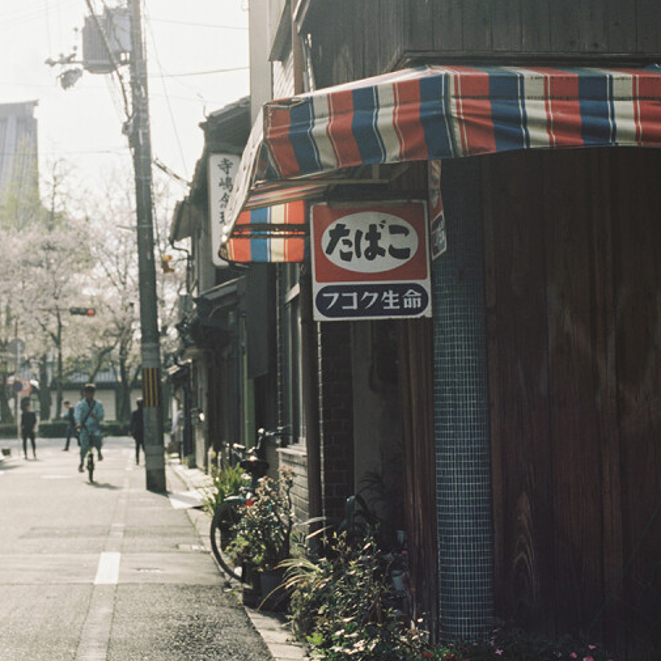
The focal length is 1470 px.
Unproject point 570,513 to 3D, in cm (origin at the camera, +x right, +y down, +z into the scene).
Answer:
(117, 89, 732)

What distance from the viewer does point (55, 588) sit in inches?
474

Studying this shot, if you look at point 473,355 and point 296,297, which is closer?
point 473,355

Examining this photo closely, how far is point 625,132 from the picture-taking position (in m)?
6.44

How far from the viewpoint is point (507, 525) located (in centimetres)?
726

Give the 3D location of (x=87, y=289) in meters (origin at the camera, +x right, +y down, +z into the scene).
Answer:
(-10.74, -1.78, 64.31)

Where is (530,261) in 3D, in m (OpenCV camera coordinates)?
(1.00, -0.35, 7.34)

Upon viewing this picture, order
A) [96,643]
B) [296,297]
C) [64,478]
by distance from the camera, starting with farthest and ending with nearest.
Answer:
1. [64,478]
2. [296,297]
3. [96,643]

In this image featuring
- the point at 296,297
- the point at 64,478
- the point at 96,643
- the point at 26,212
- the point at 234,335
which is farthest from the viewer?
the point at 26,212

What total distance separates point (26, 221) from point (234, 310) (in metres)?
40.3

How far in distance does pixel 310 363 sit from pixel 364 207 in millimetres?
3864

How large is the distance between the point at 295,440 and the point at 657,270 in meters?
6.97

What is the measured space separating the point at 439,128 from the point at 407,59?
40.1 inches

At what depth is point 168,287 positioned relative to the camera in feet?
197

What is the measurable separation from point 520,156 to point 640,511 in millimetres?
1847

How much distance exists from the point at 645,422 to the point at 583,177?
49.4 inches

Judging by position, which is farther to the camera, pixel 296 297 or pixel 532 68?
pixel 296 297

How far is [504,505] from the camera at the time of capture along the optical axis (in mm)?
7258

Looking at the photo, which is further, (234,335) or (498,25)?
(234,335)

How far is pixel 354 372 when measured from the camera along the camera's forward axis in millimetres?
11827

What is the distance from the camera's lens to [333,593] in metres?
8.29

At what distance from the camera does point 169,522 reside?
19.7 metres

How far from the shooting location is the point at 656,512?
738cm
